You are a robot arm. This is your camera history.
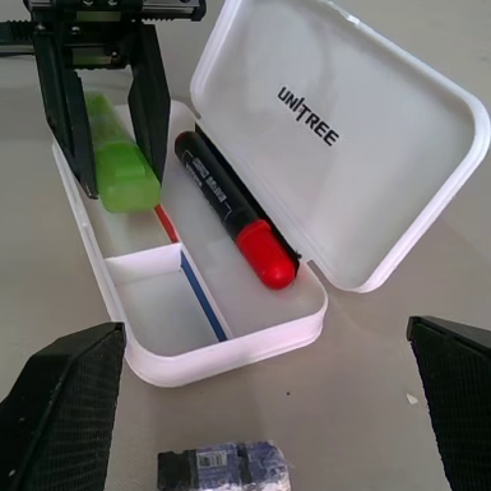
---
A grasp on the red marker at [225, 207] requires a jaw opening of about 1.5cm.
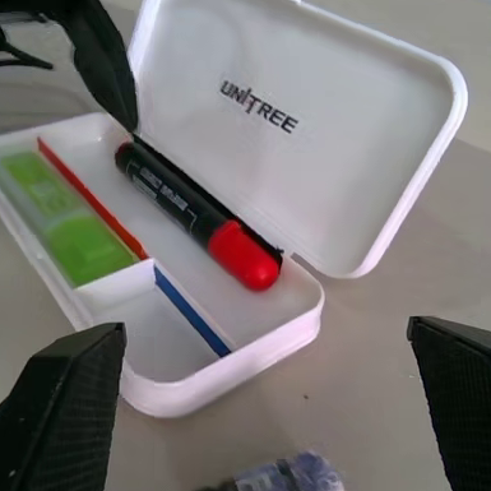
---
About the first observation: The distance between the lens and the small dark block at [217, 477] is 16.0cm.
